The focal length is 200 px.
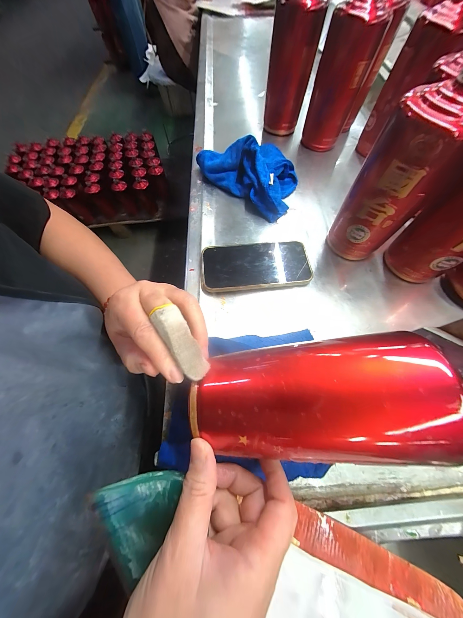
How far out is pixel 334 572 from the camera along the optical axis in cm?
16.6

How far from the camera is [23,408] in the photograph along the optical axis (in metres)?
0.134

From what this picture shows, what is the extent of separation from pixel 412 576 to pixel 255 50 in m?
1.502

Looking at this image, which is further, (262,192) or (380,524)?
(262,192)

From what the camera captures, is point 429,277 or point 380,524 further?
point 429,277

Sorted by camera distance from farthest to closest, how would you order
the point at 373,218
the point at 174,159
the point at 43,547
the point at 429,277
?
1. the point at 174,159
2. the point at 429,277
3. the point at 373,218
4. the point at 43,547

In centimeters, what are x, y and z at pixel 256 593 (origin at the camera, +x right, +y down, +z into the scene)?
(1.3, 14.8, 10.4)

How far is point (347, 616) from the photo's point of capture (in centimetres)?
15.6

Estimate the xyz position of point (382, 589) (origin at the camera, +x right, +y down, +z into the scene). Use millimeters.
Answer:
(123, 228, 162)

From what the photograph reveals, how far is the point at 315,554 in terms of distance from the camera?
0.562 ft

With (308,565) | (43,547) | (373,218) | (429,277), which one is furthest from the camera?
(429,277)

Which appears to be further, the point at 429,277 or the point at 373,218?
the point at 429,277

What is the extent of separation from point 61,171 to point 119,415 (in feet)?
4.572

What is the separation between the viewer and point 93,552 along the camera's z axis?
6.41 inches

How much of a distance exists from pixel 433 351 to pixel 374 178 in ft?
0.636

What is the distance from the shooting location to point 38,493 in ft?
0.441

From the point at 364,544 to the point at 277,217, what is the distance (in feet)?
1.318

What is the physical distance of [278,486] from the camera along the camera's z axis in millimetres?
146

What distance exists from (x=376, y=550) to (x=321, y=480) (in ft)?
0.186

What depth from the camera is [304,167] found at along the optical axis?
40.5 cm

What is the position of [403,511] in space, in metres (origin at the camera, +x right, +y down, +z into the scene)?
(0.159, 0.188, 0.185)

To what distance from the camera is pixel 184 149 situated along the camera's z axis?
1.483 meters

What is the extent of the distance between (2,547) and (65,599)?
0.075 metres
